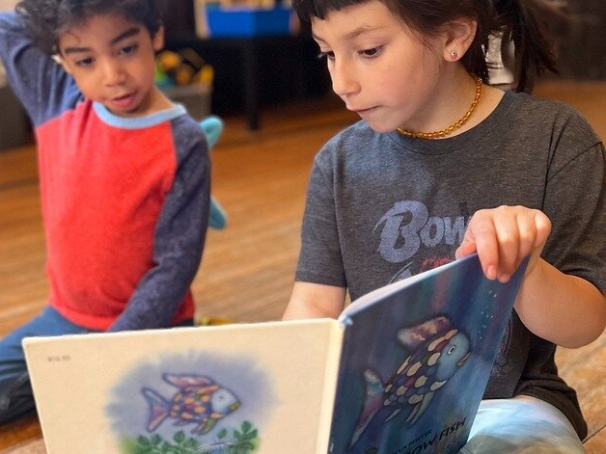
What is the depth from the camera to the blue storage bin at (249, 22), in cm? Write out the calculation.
Edges: (206, 22), (292, 23)
Actual size across the line of sight ~ 39.5 cm
Apparent size = sqrt((292 - 206)**2 + (23 - 22)**2) = 86 px
Focal length ~ 760 px
Distance from the camera = focal length * actual size / apparent size = 760 * 39.5 / 86 = 349.1 cm
